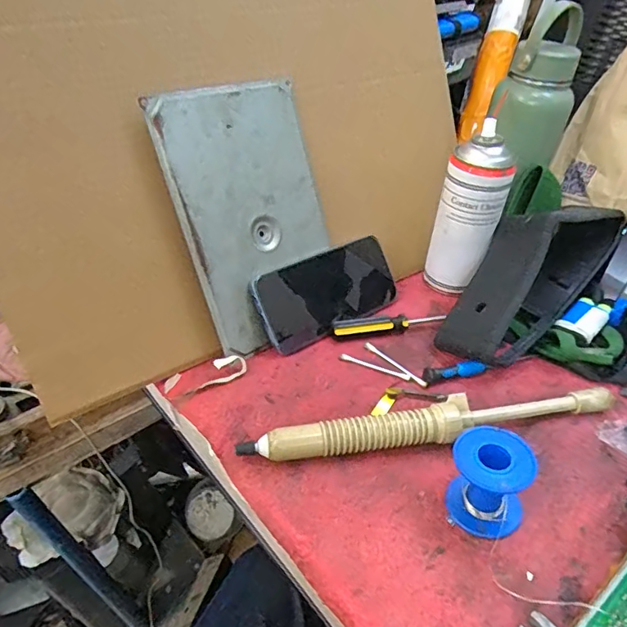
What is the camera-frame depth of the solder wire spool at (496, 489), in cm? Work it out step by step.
Edge pixels: (489, 425), (489, 539)
Real size across the line of sight ~ 8.2 cm
Apparent size = 539 - 425 = 114 px
Focal length ~ 490 px
Distance from the camera = focal length * real size / apparent size = 490 * 8.2 / 114 = 35.2 cm
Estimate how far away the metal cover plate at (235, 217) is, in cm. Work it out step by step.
Edge pixels: (180, 92), (264, 347)
Real size across the line of sight ~ 25.8 cm
Apparent size = sqrt((264 - 180)**2 + (347 - 92)**2) = 268 px
Distance from the camera = focal length * real size / apparent size = 490 * 25.8 / 268 = 47.2 cm
